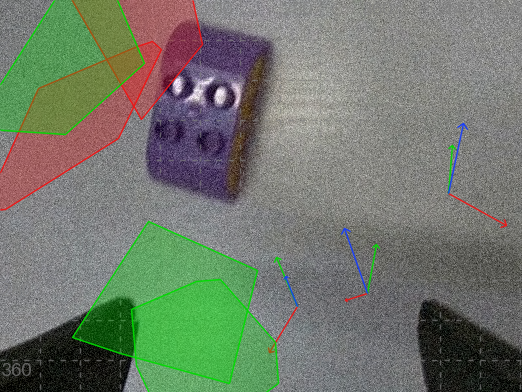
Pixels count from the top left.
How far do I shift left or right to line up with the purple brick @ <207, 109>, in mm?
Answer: left 25
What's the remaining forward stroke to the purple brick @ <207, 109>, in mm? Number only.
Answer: 71
